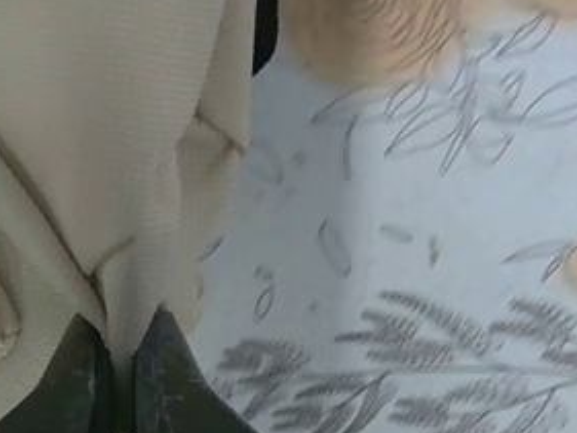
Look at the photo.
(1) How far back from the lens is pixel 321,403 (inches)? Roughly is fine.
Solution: 8
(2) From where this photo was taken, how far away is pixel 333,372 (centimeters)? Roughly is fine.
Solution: 21
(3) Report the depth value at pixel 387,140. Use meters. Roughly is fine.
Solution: 0.20
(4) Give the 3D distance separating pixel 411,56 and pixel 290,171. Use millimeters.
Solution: 35
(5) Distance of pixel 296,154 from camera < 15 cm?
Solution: No.
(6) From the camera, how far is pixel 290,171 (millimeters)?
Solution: 198
